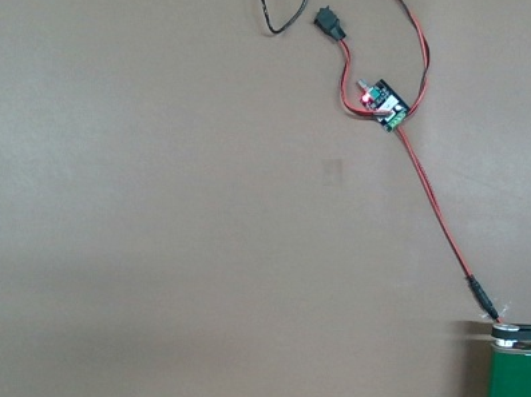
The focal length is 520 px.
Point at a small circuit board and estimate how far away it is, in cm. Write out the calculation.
Pixel: (381, 99)
Edge pixels: (364, 83), (401, 122)
Span in the image = sqrt((401 - 364)^2 + (122 - 83)^2) = 54 px
Real span ≈ 6.0 cm
Distance from the camera = focal length * real span / span in the image = 520 * 6.0 / 54 = 57.8 cm
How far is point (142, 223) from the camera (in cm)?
58.8
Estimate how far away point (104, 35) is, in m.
0.566
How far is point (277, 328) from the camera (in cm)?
60.5
